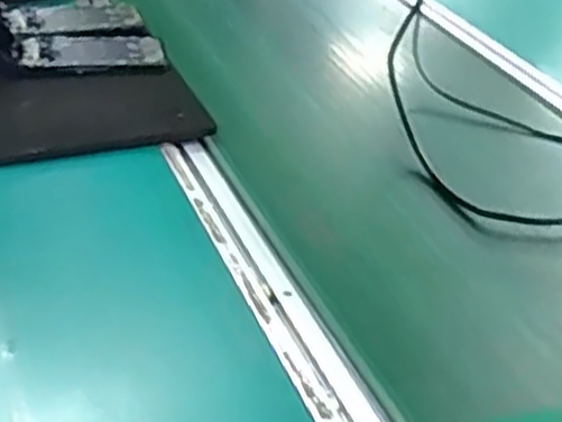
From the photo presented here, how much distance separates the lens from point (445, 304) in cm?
74.5

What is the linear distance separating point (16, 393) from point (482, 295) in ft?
1.827

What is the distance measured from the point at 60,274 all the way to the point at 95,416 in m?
0.212

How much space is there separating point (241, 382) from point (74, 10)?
0.463 meters

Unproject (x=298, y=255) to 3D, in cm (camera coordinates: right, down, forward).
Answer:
(1.6, 4.2, 80.6)

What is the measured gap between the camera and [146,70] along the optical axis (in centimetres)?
90.8

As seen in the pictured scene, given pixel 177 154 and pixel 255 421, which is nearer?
pixel 177 154

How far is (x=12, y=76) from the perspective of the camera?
2.736ft

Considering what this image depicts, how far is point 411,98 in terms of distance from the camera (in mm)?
945

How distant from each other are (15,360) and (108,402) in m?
0.119

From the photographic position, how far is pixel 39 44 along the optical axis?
89.0cm

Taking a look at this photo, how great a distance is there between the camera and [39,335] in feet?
3.026

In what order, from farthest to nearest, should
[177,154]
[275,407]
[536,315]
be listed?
[275,407], [177,154], [536,315]

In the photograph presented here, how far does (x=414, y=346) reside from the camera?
0.741 m

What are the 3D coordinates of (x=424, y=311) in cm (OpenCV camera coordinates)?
(12.3, 8.8, 75.0)

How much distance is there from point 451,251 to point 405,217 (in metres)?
0.054

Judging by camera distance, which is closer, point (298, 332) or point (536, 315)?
point (298, 332)

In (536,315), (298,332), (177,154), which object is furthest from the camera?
(177,154)

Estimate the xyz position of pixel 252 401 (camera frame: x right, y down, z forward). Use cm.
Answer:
(-3.1, 21.0, 93.0)

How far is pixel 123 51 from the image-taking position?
0.924 metres

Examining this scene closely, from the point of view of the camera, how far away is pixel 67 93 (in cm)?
85.3

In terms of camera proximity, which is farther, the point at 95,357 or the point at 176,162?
the point at 95,357

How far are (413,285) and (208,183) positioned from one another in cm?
20.7
